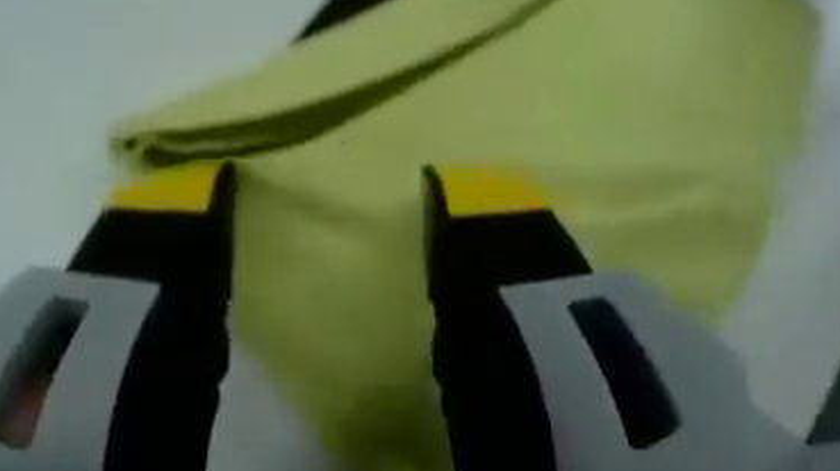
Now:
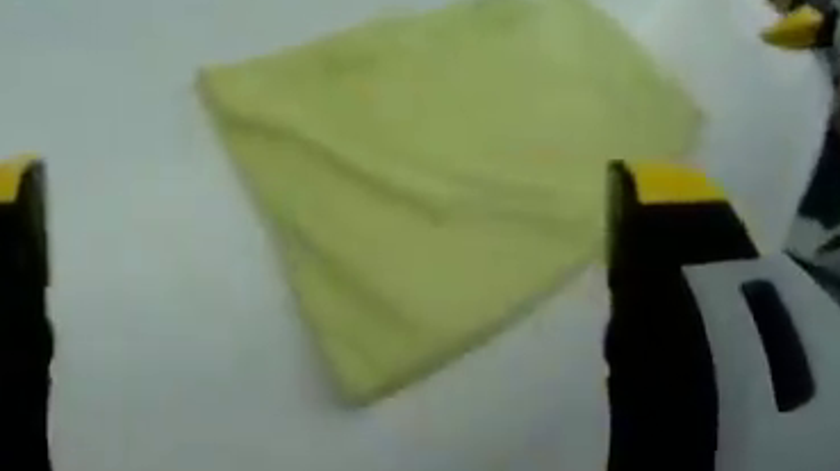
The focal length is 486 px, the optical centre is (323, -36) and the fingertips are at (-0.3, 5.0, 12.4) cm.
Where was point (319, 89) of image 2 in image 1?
[335, 36]
